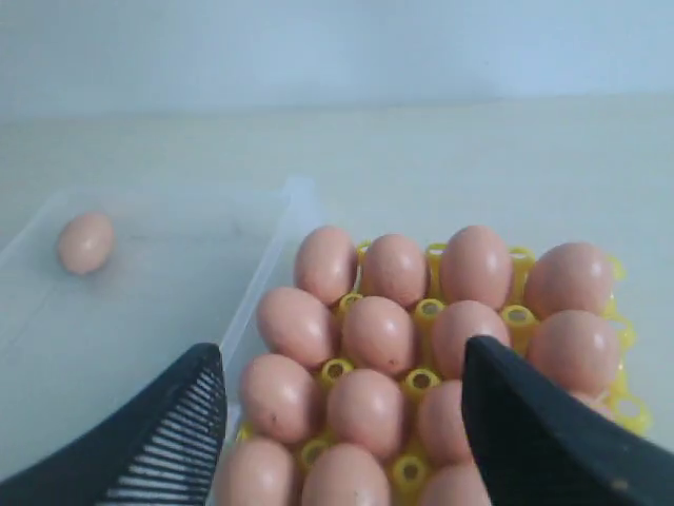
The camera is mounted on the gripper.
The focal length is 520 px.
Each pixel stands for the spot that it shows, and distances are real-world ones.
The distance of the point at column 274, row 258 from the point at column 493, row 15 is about 29.3cm.
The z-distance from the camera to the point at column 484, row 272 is 29.4cm.
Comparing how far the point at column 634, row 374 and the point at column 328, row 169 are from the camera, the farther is the point at column 328, row 169.
